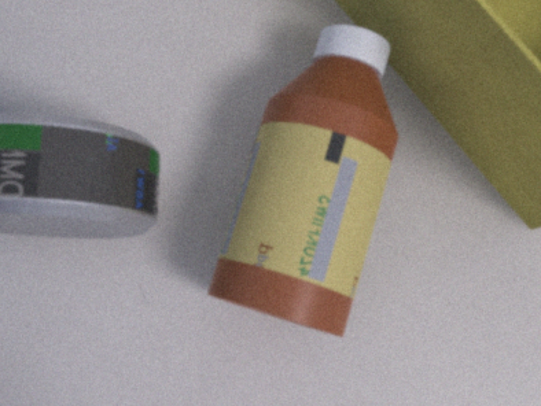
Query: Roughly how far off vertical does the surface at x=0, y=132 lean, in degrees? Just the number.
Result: 81
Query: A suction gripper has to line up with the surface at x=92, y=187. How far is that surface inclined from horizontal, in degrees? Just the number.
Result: 34
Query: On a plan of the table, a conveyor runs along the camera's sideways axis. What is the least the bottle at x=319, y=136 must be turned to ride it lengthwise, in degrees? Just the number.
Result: 73
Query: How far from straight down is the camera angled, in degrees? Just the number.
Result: 9
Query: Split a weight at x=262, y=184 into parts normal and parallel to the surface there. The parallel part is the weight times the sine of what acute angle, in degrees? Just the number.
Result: 45
